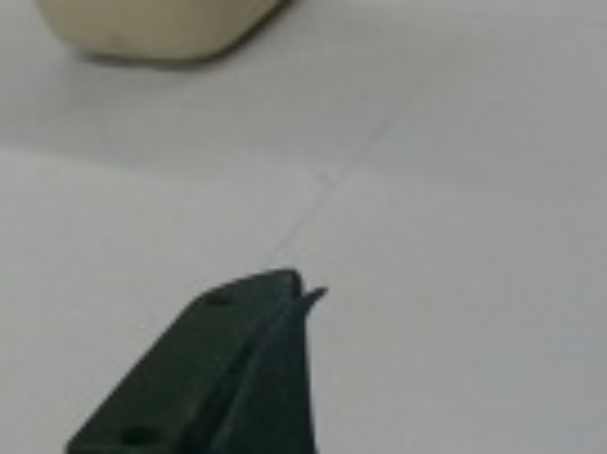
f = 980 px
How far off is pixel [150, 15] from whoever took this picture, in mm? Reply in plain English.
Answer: From where the picture was taken, pixel [150, 15] is about 333 mm away.
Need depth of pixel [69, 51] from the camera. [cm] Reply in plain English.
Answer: Pixel [69, 51] lies at roughly 38.6 cm from the camera.
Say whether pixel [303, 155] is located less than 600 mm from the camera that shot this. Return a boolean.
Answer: true
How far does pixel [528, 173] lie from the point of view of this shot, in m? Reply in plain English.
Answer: The distance from the camera to pixel [528, 173] is 0.249 m.
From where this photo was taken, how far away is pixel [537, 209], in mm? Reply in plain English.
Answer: In this image, the depth of pixel [537, 209] is roughly 236 mm.
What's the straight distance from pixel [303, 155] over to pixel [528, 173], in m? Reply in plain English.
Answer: The distance separating pixel [303, 155] and pixel [528, 173] is roughly 0.069 m.
